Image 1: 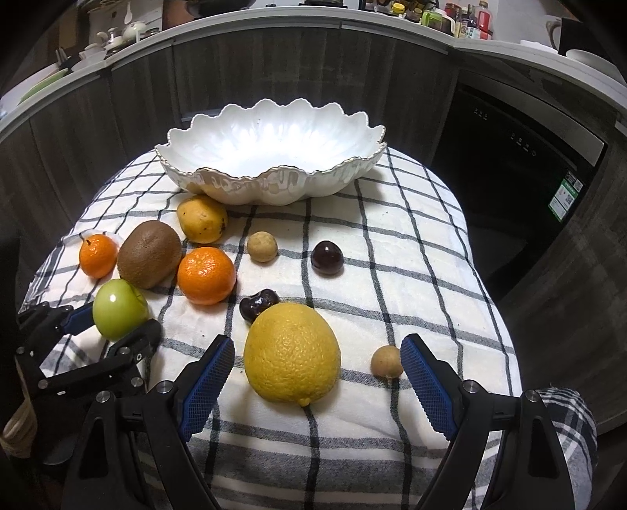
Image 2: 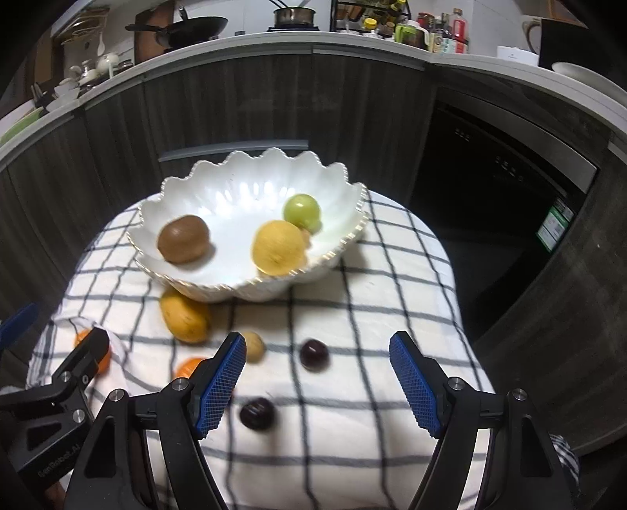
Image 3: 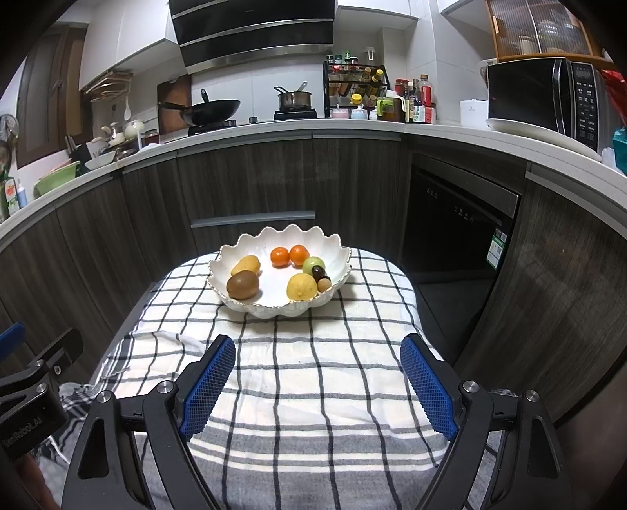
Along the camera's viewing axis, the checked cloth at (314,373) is 12.9 inches out.
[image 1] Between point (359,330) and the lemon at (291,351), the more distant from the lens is point (359,330).
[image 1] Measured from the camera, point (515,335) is 13.8 inches away.
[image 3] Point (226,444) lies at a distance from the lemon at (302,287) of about 10.9 inches.
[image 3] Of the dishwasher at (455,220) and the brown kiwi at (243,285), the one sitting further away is the dishwasher.
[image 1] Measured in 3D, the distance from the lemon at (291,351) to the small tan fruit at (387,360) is 2.7 inches.
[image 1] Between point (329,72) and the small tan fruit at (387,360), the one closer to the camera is the small tan fruit at (387,360).
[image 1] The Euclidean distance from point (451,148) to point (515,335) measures 24.0 inches.
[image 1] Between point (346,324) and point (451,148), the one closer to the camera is point (346,324).
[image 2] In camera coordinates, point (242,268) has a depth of 10.6 inches.
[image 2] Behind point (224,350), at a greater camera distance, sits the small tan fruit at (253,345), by 3.9 inches.
